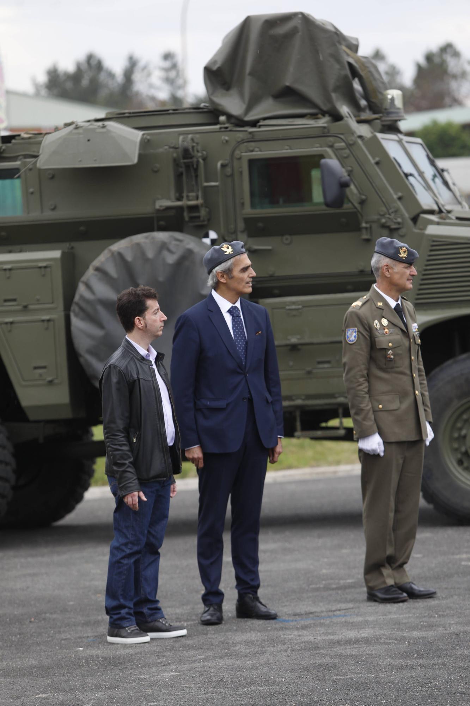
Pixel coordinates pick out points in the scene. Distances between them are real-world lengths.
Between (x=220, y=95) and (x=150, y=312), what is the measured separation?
6.97 meters

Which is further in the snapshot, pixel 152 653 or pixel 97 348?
pixel 97 348

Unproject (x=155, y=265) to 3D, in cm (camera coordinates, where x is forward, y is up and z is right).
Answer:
(1696, 63, -57)

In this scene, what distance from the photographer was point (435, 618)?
11522 mm

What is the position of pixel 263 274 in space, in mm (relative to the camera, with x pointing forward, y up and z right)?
(17588, 591, 214)

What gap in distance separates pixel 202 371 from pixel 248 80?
20.7 ft

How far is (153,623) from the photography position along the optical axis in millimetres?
11649

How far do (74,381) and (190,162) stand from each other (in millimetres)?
1860

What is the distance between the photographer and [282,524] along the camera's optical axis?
19.3 meters

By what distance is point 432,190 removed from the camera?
1820 cm

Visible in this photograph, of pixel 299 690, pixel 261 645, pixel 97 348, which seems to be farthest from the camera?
pixel 97 348

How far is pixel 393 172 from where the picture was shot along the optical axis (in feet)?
57.5

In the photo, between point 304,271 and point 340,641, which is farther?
point 304,271

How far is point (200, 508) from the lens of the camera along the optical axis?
12296 mm

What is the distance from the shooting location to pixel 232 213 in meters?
17.6

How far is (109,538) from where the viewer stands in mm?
18927

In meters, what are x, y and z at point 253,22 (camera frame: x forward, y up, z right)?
(18.12, 2.55, 0.14)

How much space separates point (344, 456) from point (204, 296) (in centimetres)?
1044

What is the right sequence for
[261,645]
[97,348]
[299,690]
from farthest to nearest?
[97,348]
[261,645]
[299,690]

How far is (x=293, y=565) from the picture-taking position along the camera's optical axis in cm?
1542

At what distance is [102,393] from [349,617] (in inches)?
67.5

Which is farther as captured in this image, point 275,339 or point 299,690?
point 275,339

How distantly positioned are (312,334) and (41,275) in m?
2.08
